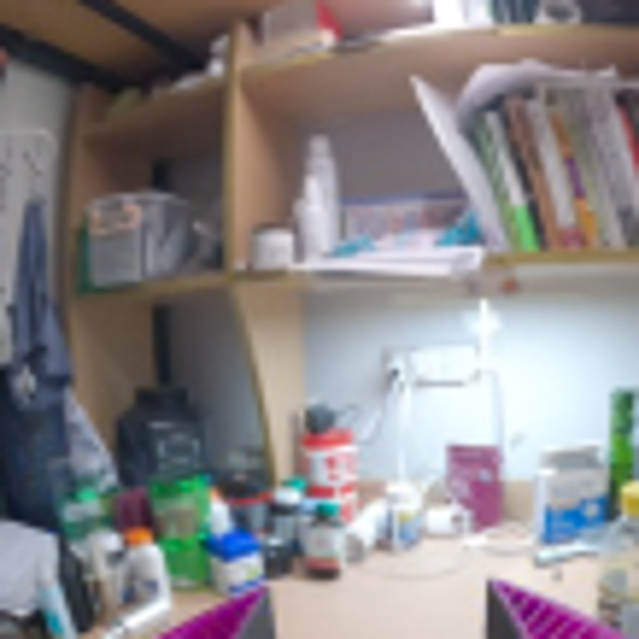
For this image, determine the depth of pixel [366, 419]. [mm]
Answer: 1101 mm
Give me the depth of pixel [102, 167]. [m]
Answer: 0.994 m
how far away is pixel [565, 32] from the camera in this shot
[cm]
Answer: 62.1 cm
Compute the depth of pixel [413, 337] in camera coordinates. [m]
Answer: 1.080 m
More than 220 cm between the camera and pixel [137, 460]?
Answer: Nope
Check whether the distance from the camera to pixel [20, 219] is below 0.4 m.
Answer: Nope
